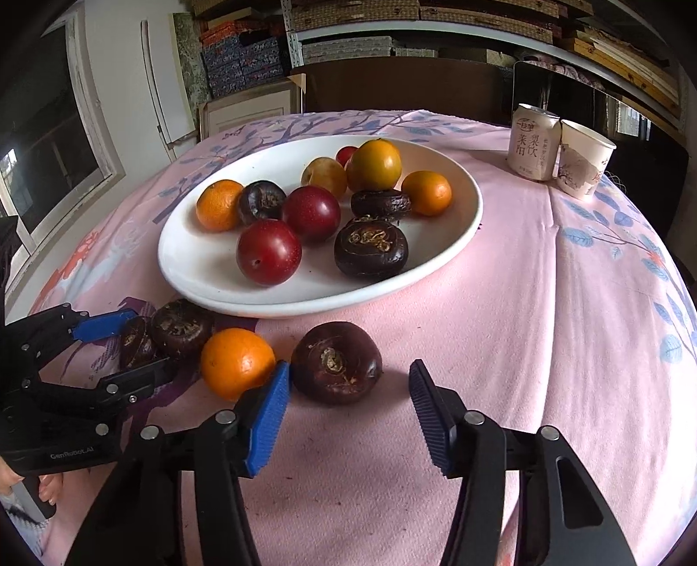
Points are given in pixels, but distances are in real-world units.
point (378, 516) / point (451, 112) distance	116.7 cm
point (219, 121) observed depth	112.2 cm
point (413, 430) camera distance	10.5 cm
